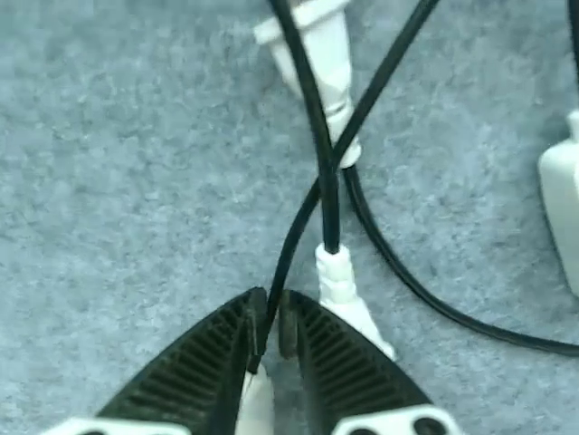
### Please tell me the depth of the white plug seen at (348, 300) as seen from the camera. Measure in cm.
about 11.4 cm

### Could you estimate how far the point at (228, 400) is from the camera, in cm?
about 9.1 cm

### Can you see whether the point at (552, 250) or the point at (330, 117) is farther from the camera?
the point at (552, 250)

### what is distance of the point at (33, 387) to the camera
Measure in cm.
about 14.2 cm

